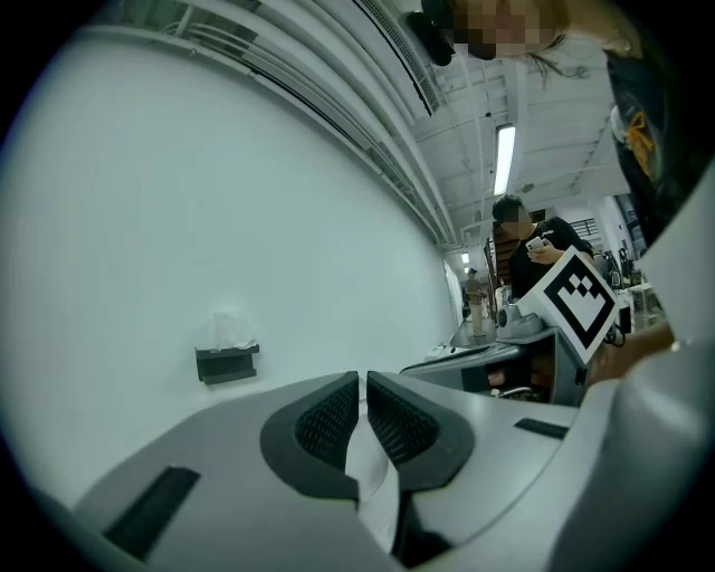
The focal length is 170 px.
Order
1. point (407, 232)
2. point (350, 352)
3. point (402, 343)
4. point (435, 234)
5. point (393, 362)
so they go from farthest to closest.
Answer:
1. point (435, 234)
2. point (407, 232)
3. point (402, 343)
4. point (393, 362)
5. point (350, 352)

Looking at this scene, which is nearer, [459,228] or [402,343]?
[402,343]

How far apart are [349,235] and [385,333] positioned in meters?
0.721

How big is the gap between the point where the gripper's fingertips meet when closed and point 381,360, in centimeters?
106.0

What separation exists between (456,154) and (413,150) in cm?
87.2

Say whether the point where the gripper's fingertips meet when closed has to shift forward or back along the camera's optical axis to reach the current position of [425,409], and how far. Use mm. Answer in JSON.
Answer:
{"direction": "back", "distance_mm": 51}

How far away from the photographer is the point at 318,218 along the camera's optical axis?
0.857 m

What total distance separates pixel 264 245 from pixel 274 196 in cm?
25.2

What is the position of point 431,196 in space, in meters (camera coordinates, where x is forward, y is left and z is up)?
(2.079, -1.012, 1.256)

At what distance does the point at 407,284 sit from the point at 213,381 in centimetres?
163.4

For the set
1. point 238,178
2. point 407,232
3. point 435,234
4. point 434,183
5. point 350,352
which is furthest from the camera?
point 435,234

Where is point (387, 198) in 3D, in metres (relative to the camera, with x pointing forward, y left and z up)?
(1.776, -0.319, 1.000)

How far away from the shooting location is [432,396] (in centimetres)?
6.7

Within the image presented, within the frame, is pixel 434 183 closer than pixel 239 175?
No

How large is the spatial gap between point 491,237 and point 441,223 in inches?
78.27

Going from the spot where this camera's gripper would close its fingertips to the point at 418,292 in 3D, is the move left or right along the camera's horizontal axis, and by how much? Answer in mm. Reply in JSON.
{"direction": "right", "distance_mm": 698}

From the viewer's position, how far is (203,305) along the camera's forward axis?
0.387 meters

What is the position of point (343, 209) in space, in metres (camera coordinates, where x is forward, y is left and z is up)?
(1.057, 0.102, 0.509)

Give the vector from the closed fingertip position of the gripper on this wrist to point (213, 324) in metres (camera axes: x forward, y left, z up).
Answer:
(0.291, 0.435, -0.060)

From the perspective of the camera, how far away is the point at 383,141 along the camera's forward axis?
45.09 inches

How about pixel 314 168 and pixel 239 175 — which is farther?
pixel 314 168

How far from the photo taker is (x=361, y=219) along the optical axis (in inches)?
47.79

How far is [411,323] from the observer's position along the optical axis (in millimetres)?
1600

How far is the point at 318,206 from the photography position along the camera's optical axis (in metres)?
0.874

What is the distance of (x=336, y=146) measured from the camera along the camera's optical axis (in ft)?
3.780

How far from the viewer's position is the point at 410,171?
148.2 cm

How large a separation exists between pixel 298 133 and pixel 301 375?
4.457ft
